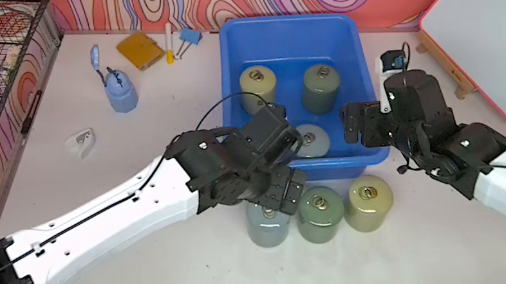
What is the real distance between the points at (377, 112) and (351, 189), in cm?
21.2
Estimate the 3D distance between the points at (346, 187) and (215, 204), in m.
0.39
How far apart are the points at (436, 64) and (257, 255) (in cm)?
63.3
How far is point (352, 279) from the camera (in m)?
0.84
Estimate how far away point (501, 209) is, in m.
0.53
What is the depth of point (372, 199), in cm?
83.6
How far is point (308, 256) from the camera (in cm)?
86.8
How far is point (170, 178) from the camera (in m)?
0.50
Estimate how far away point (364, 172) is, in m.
0.95
